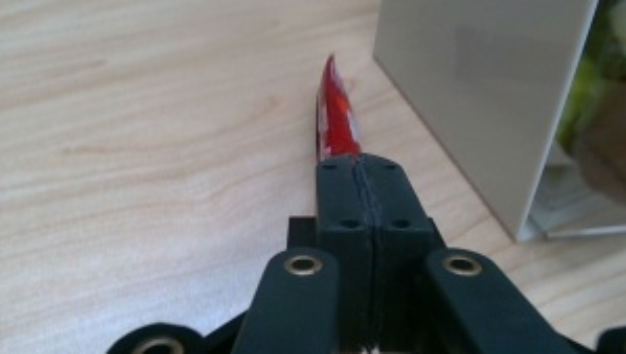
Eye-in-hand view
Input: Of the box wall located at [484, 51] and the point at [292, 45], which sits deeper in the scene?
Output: The point at [292, 45].
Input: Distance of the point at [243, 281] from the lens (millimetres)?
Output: 165 mm.
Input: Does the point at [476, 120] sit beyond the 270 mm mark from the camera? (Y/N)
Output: N.
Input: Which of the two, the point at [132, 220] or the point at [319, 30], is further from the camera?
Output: The point at [319, 30].
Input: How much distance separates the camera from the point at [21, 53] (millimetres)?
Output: 232 mm.
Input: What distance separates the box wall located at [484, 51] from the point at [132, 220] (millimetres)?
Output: 149 mm.
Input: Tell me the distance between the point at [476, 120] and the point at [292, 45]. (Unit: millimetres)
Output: 114 mm.
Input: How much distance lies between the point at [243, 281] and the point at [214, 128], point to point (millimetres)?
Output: 77 mm.
